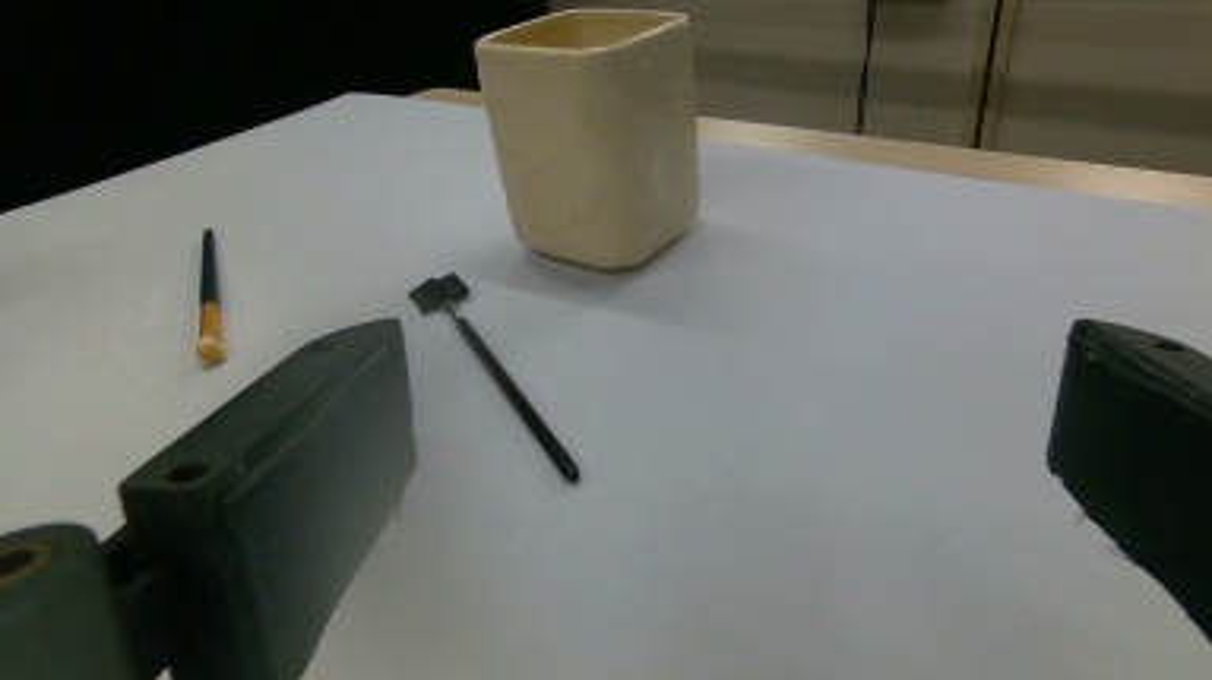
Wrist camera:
A gripper closing on the cream square cup seen at (x=583, y=71) needs an opening of about 0.096 m.
Of the dark-handled brush seen at (x=441, y=292) and the cream square cup seen at (x=583, y=71), the shallower in depth is the cream square cup.
